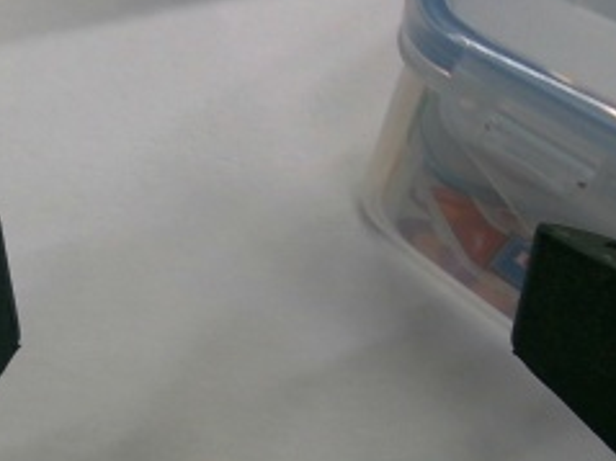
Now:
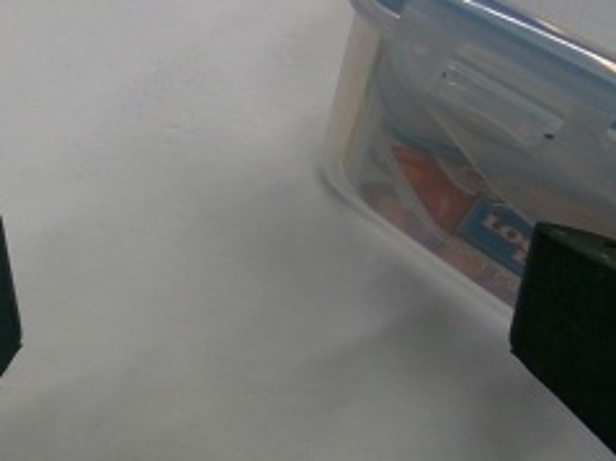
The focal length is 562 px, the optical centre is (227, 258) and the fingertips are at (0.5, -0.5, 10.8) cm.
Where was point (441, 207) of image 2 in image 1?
[475, 243]
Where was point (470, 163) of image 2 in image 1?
[506, 205]
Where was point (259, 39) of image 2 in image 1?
[304, 82]
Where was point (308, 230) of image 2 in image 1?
[343, 259]
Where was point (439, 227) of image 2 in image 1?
[472, 262]
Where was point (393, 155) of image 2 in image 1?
[431, 195]
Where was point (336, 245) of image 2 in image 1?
[373, 275]
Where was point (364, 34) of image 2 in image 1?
[410, 84]
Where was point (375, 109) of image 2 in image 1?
[416, 152]
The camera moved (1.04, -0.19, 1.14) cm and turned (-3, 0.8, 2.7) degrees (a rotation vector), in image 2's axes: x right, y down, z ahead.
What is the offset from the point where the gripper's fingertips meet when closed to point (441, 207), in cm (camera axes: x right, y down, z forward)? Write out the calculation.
Match in image 1: (475, 243)
Lens distortion: small
Without the rotation = (475, 243) rotated by (3, -0.8, -2.7) degrees = (465, 202)
Disparity in x = 465 - 441 = 24 px
Pixels from centre = 465 - 227 = 238 px
Depth = (focal length * move right - pixels from centre * move ahead) / disparity = (562 * 1.04 - 238 * 1.14) / 24 = (584.48 - 271.32) / 24 = 313.16 / 24 = 13.0 cm
Right of the camera = (x - centre x) * depth / focal length = (441 - 227) * 13.0 / 562 = 5.0 cm
Down from the camera = (y - centre y) * depth / focal length = (207 - 258) * 13.0 / 562 = -1.2 cm
Offset = (right, down, depth) - fingertips = (5.0, -1.2, 13.0) - (0.5, -0.5, 10.8) = (4.5, -0.7, 2.2) cm
Between the fingers? no
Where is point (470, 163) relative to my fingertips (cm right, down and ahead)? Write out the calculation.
Match in image 1: (506, 205)
Lens distortion: small
Without the rotation = (506, 205) rotated by (3, -0.8, -2.7) degrees = (495, 163)
Disparity in x = 495 - 470 = 25 px
Pixels from centre = 495 - 227 = 268 px
Depth = (focal length * move right - pixels from centre * move ahead) / disparity = (562 * 1.04 - 268 * 1.14) / 25 = (584.48 - 305.52) / 25 = 278.96 / 25 = 11.2 cm
Right of the camera = (x - centre x) * depth / focal length = (470 - 227) * 11.2 / 562 = 4.8 cm
Down from the camera = (y - centre y) * depth / focal length = (163 - 258) * 11.2 / 562 = -1.9 cm
Offset = (right, down, depth) - fingertips = (4.8, -1.9, 11.2) - (0.5, -0.5, 10.8) = (4.3, -1.4, 0.4) cm
Between the fingers? maybe
